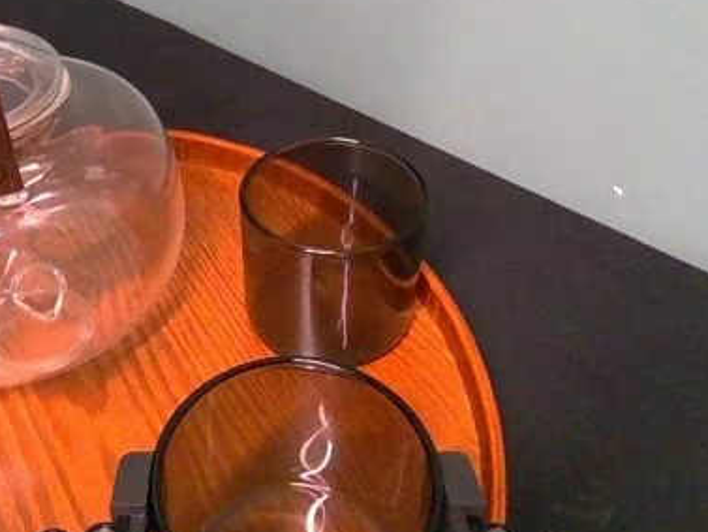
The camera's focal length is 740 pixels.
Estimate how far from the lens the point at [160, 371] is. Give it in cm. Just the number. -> 27.3
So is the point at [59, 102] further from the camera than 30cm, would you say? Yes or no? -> No.
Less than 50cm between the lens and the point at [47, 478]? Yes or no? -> Yes.
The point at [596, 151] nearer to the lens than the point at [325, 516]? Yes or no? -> No.
